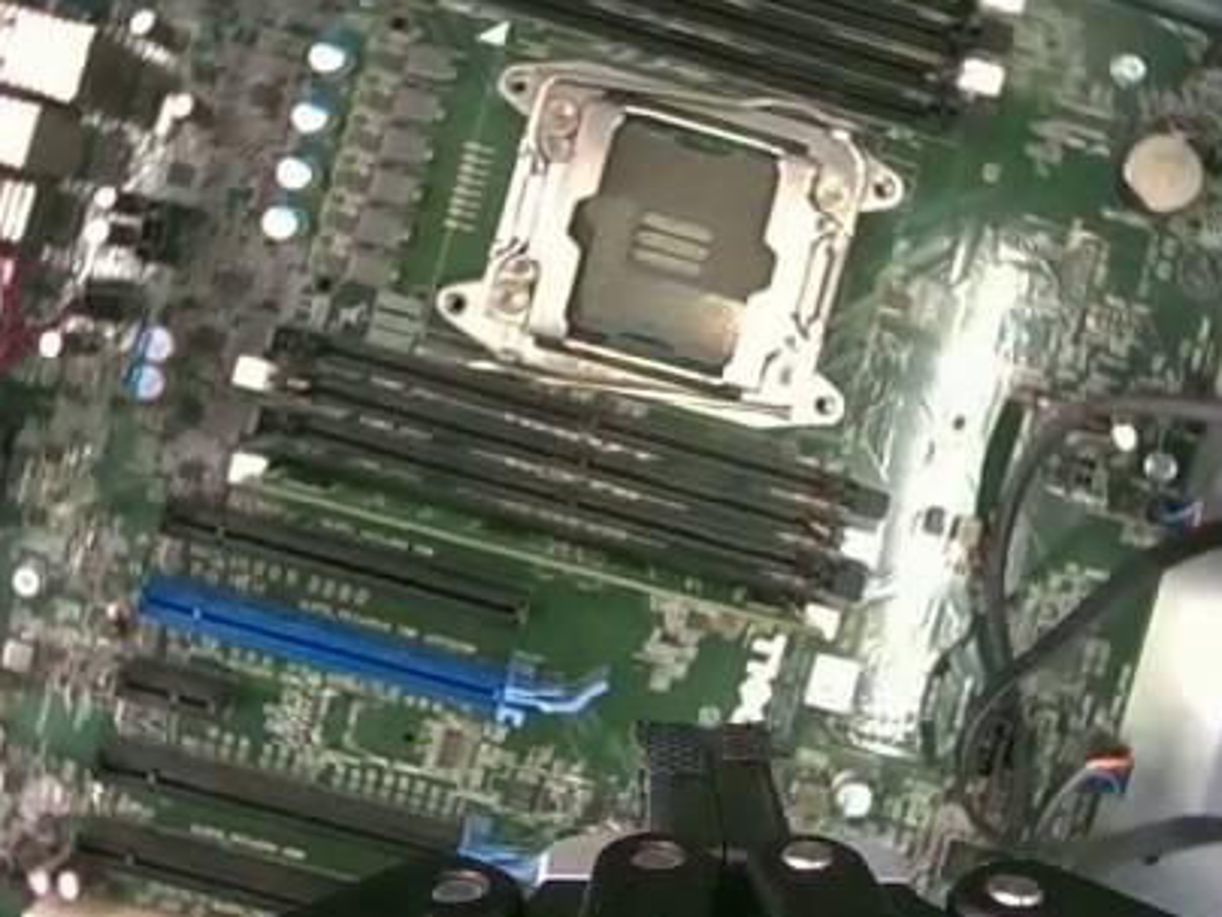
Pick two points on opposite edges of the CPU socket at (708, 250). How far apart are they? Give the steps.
True span ~ 8.3 cm
Opposite edges: (509, 195), (835, 286)
Apparent span = sqrt((835 - 509)**2 + (286 - 195)**2) = 338 px
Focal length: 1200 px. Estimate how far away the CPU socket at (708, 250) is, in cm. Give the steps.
Distance from the camera = focal length * true span / apparent span = 1200 * 8.3 / 338 = 29.5 cm
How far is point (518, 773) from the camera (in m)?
0.30
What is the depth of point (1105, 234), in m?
0.30
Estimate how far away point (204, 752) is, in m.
0.29
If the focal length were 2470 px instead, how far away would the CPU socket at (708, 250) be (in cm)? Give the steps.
Distance from the camera = focal length * true span / apparent span = 2470 * 8.3 / 338 = 60.7 cm
